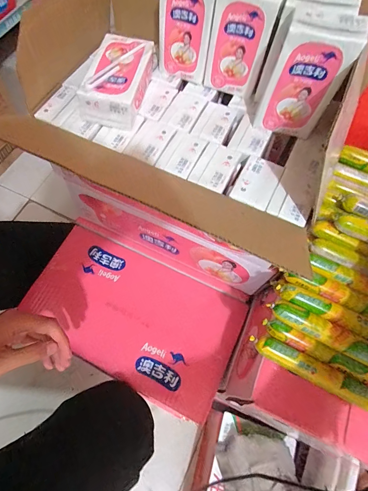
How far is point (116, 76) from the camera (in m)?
0.34
